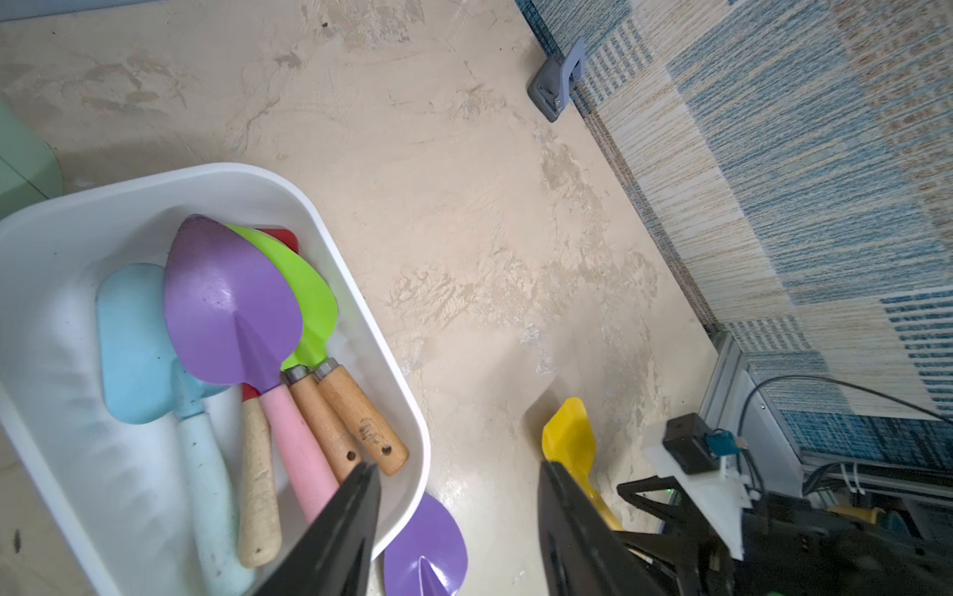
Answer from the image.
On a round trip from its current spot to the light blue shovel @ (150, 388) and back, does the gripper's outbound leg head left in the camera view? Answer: yes
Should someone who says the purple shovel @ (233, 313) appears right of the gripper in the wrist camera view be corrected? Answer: yes
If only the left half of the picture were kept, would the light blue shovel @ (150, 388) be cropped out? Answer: no
